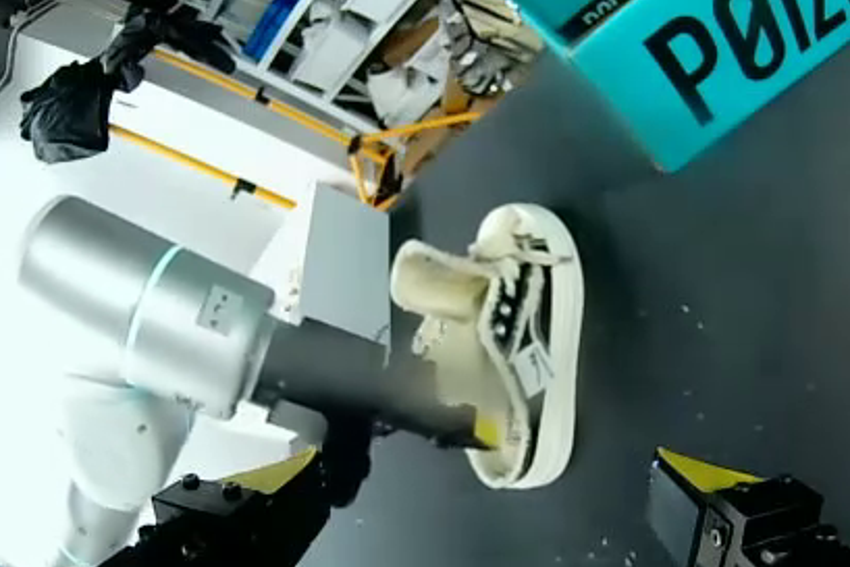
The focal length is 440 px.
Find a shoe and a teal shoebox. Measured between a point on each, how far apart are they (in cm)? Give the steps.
Shoe: pixel (499, 306), depth: about 33.4 cm
Teal shoebox: pixel (639, 1), depth: about 21.5 cm
Offset in the image plane: about 21.0 cm
Depth offset = 33.4 - 21.5 = 11.9 cm
Straight-line distance = sqrt(offset in the image plane^2 + depth offset^2) = sqrt(21.0^2 + 11.9^2) = 24.1 cm
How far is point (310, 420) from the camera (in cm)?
24.7
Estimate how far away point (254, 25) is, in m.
1.992
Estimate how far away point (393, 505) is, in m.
0.483
